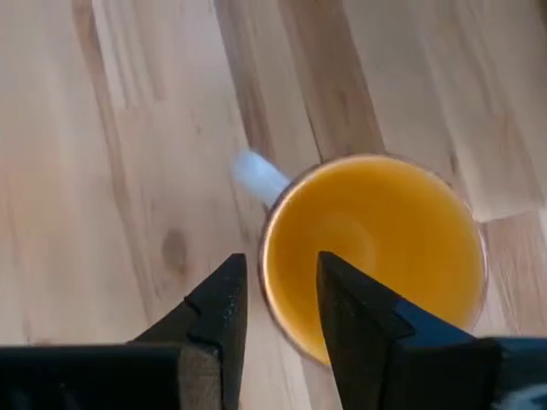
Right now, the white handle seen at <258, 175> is 14.7 cm from the gripper tips.
